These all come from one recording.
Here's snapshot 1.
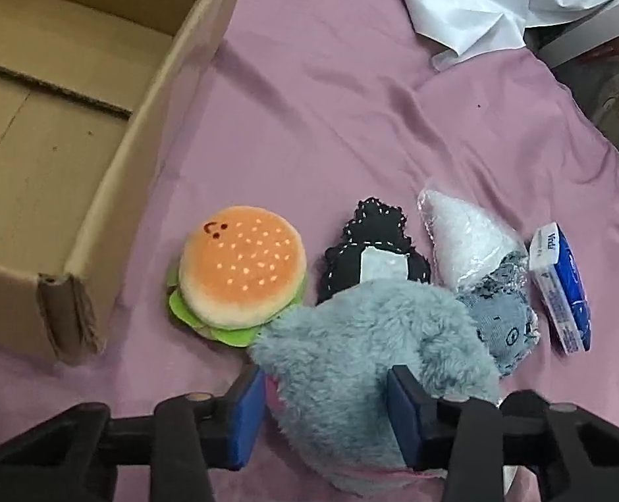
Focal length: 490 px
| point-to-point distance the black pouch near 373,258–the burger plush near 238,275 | 69 millimetres. |
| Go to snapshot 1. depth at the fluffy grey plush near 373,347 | 164 millimetres. |
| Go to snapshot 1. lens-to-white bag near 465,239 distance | 263 millimetres. |
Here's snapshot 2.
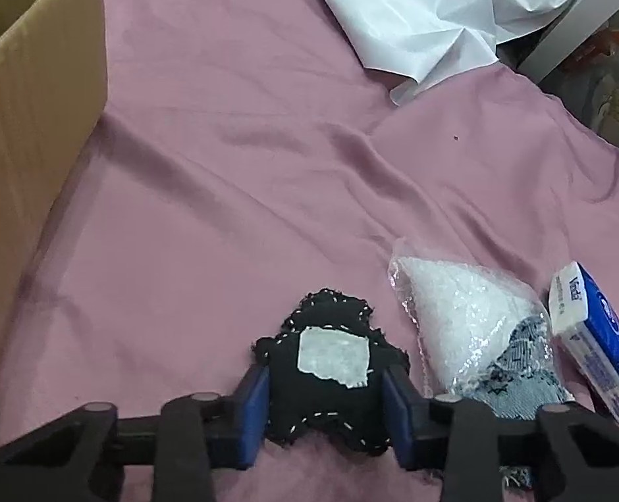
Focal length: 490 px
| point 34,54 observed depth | 121 millimetres. |
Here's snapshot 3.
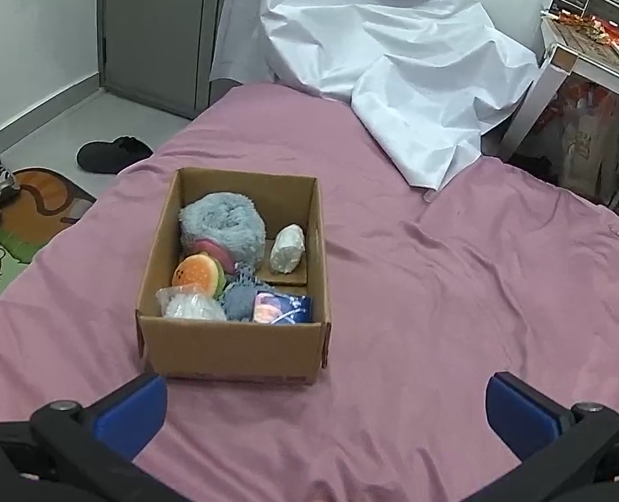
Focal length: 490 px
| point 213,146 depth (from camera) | 698 millimetres. |
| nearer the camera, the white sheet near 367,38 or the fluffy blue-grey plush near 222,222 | The fluffy blue-grey plush. |
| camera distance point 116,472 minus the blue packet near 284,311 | -382 millimetres. |
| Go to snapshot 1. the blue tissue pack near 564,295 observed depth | 264 millimetres. |
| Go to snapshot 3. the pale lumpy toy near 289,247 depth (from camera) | 508 millimetres. |
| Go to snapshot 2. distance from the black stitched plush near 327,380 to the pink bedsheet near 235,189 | 106 millimetres. |
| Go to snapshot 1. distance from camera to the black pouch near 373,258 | 226 millimetres. |
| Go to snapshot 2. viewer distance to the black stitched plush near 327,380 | 149 millimetres. |
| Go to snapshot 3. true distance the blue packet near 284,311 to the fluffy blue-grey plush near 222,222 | 118 millimetres. |
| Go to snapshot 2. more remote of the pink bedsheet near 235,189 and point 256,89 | Point 256,89. |
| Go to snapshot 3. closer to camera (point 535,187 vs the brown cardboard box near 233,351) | The brown cardboard box near 233,351. |
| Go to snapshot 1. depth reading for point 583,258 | 355 millimetres. |
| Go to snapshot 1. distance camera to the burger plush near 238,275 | 187 millimetres. |
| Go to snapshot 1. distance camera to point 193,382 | 186 millimetres. |
